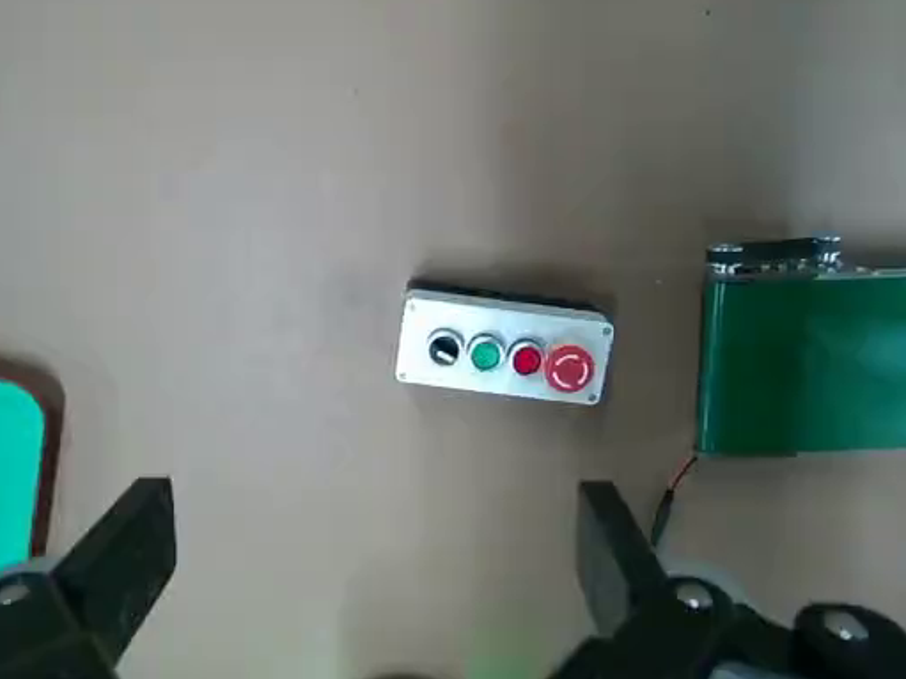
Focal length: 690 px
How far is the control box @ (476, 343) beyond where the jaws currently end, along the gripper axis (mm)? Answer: 391 mm
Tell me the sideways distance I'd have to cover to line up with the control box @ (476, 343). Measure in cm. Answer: right by 4.8 cm
